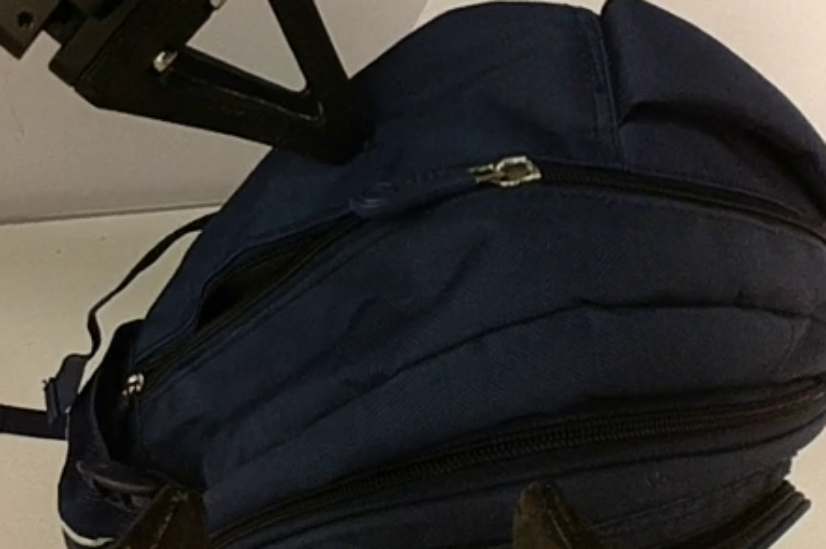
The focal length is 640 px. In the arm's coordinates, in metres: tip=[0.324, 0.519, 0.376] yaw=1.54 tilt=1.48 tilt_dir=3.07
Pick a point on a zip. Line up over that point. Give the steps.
Zip: at (597, 430)
Going straight down, the gripper lands: below the picture
Offset right in the picture ≈ 0.073 m
Offset up in the picture ≈ 0.047 m
Picture right, in the arm's axes = (cos(yaw), sin(yaw)) = (cos(1.54), sin(1.54)) = (0.031, 1.000)
Picture up, in the arm's axes = (-sin(yaw), cos(yaw)) = (-1.000, 0.031)
Move = offset right * picture right + offset up * picture up = 0.073 * (0.031, 1.000) + 0.047 * (-1.000, 0.031) = (-0.045, 0.074) m
Goal = tip + move = (0.324, 0.519) + (-0.045, 0.074) = (0.279, 0.593) m
Distance to move = sqrt((-0.045)^2 + 0.074^2) = 0.087 m
Lined up before moving (within 0.02 m)? 0.087 >= 0.02, so no
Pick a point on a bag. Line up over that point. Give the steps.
Bag: at (567, 281)
Going straight down, the gripper lands: below the picture
Offset right in the picture ≈ 0.051 m
Offset up in the picture ≈ 0.074 m
Picture right, in the arm's axes = (cos(yaw), sin(yaw)) = (cos(1.54), sin(1.54)) = (0.031, 1.000)
Picture up, in the arm's axes = (-sin(yaw), cos(yaw)) = (-1.000, 0.031)
Move = offset right * picture right + offset up * picture up = 0.051 * (0.031, 1.000) + 0.074 * (-1.000, 0.031) = (-0.072, 0.053) m
Goal = tip + move = (0.324, 0.519) + (-0.072, 0.053) = (0.252, 0.572) m
Distance to move = sqrt((-0.072)^2 + 0.053^2) = 0.089 m
Lined up before moving (within 0.02 m)? 0.089 >= 0.02, so no
